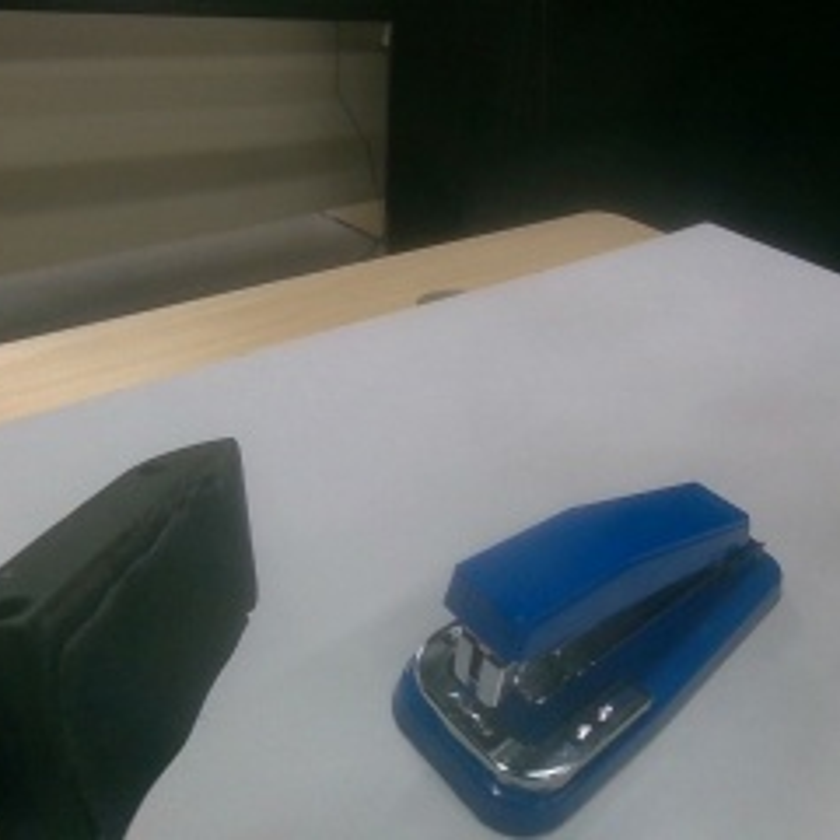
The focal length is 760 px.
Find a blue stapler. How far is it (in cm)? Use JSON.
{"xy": [610, 603], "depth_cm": 19.0}
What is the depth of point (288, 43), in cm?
149.5
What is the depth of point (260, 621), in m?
0.226
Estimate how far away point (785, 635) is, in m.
0.250
